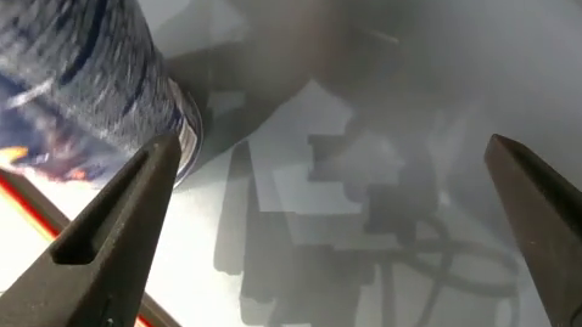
Order pixel <38, 269> and pixel <315, 169> by distance to the camera: which is closest? Pixel <38, 269>.
Give an estimate of the distance between pixel <470, 60> and pixel <38, 269>. Roughly is fine. Write numbers in words. Two hundred fifty-four millimetres.
is pixel <442, 77> nearer to camera compared to pixel <236, 253>
(yes/no) No.
Pixel <178, 4> to pixel <442, 77>, how far? Roughly is fine. Write numbers in words. One hundred sixty-five millimetres.
Find the depth of pixel <470, 60>. Roughly is fine. Write numbers in words. Two hundred fifty-one millimetres.
